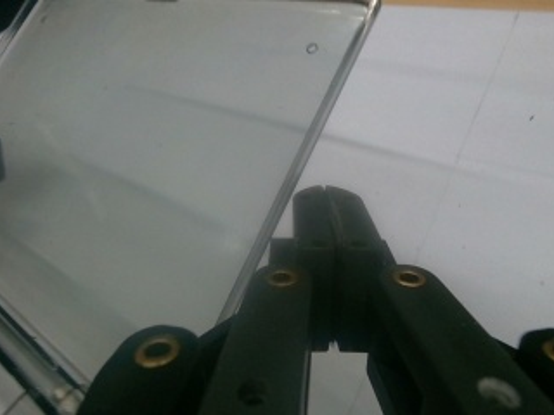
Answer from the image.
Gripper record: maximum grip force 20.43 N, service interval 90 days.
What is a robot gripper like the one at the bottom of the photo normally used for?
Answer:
grasping and moving objects
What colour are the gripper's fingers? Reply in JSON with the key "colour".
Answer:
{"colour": "black"}
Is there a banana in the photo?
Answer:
No, there is no banana in the photo.
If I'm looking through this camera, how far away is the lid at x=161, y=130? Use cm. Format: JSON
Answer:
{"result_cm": 24.7}
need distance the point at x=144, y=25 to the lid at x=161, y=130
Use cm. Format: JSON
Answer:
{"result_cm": 18.4}
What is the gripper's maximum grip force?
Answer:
20.43 N
